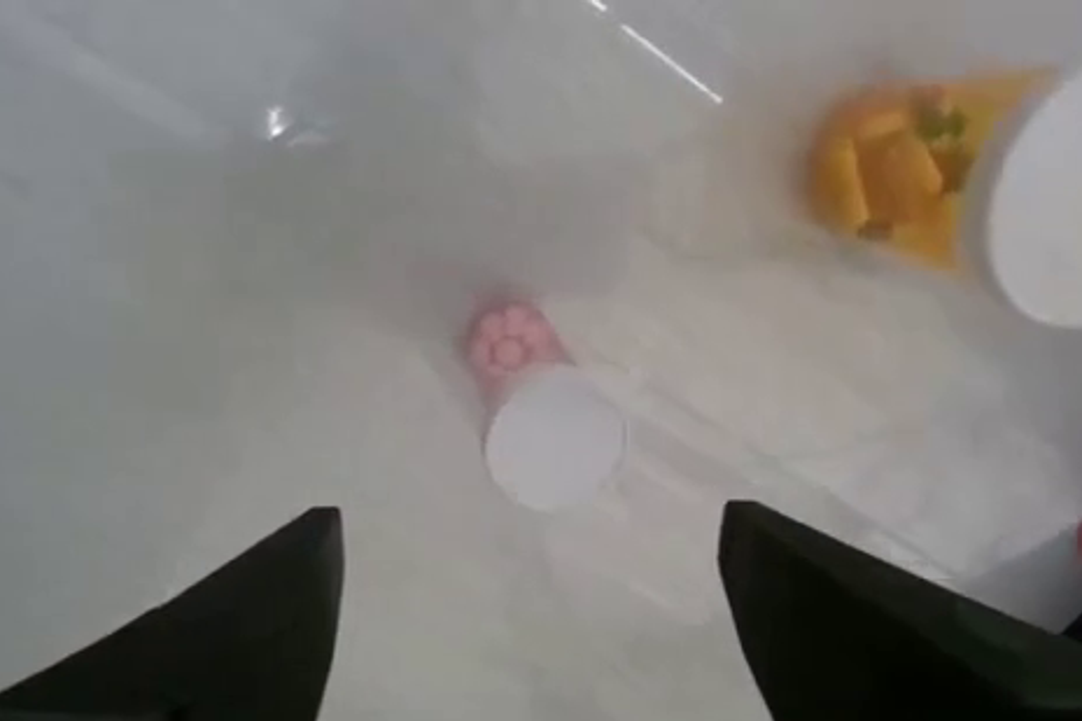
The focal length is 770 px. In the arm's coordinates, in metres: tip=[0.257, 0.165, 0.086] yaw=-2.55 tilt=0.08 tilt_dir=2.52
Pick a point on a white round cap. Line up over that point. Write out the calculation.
White round cap: pixel (549, 432)
Going straight down, the gripper lands at: (534, 488)
Offset right in the picture: about 0.003 m
Offset up in the picture: about 0.009 m
Picture right, in the arm's axes = (cos(yaw), sin(yaw)) = (cos(-2.55), sin(-2.55)) = (-0.830, -0.558)
Picture up, in the arm's axes = (-sin(yaw), cos(yaw)) = (0.558, -0.830)
Move = offset right * picture right + offset up * picture up = 0.003 * (-0.830, -0.558) + 0.009 * (0.558, -0.830) = (0.003, -0.009) m
Goal = tip + move = (0.257, 0.165) + (0.003, -0.009) = (0.260, 0.156) m
Length of the move = sqrt(0.003^2 + (-0.009)^2) = 0.009 m
Lined up before moving (within 0.02 m)? 0.009 < 0.02, so yes
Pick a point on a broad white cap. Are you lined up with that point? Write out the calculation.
Broad white cap: pixel (1041, 173)
Going straight down, the gripper lands at: (534, 488)
Offset right in the picture: about 0.075 m
Offset up in the picture: about 0.049 m
Picture right, in the arm's axes = (cos(yaw), sin(yaw)) = (cos(-2.55), sin(-2.55)) = (-0.830, -0.558)
Picture up, in the arm's axes = (-sin(yaw), cos(yaw)) = (0.558, -0.830)
Move = offset right * picture right + offset up * picture up = 0.075 * (-0.830, -0.558) + 0.049 * (0.558, -0.830) = (-0.035, -0.083) m
Goal = tip + move = (0.257, 0.165) + (-0.035, -0.083) = (0.222, 0.082) m
Length of the move = sqrt((-0.035)^2 + (-0.083)^2) = 0.090 m
Lined up (within 0.02 m)? 0.090 >= 0.02, so no
